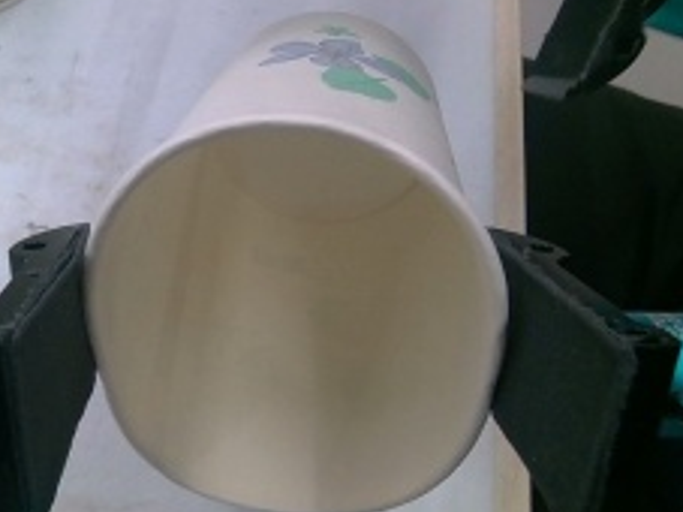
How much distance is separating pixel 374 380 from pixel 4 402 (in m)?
0.07

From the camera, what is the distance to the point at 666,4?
129 millimetres

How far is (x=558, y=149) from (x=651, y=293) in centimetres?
9.2

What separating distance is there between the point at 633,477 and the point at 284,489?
0.164 feet

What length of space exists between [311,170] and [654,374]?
9.2 cm

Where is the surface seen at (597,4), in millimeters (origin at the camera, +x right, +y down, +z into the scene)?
(44, -44, 125)

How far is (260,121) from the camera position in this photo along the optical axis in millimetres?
80

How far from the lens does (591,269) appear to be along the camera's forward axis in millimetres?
382

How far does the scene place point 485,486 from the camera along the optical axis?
21.7cm

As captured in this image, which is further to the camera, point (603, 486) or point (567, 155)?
point (567, 155)

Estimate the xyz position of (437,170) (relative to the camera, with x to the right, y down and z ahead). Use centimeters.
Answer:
(1.1, -1.1, 8.4)

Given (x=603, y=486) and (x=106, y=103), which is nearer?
(x=603, y=486)

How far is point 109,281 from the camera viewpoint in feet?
0.31

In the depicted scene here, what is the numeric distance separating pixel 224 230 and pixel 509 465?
0.13m

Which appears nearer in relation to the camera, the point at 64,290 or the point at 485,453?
the point at 64,290

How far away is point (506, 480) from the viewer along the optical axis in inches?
8.64

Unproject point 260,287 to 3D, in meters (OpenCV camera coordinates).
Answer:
(-0.018, 0.007, 0.144)

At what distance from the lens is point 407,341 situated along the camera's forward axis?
0.395 ft

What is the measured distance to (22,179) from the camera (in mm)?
226

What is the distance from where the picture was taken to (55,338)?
0.08m

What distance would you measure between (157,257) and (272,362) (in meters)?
0.03

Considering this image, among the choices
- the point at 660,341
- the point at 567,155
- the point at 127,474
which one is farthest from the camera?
the point at 567,155

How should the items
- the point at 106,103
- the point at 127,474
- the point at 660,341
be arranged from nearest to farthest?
the point at 660,341 → the point at 127,474 → the point at 106,103
